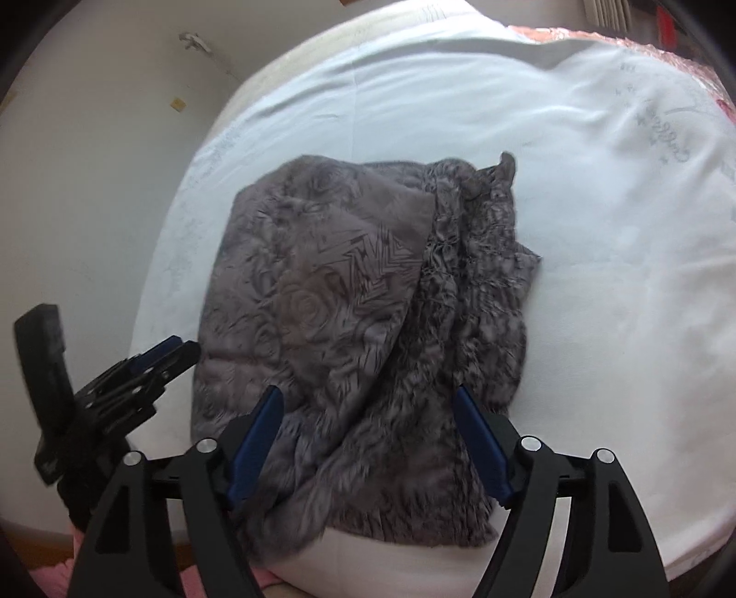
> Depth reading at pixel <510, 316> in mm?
141 mm
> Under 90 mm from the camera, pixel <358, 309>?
nope
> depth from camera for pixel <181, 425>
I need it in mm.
350 mm
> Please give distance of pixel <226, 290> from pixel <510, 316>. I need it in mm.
207 mm
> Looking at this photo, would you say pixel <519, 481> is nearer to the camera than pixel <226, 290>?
yep
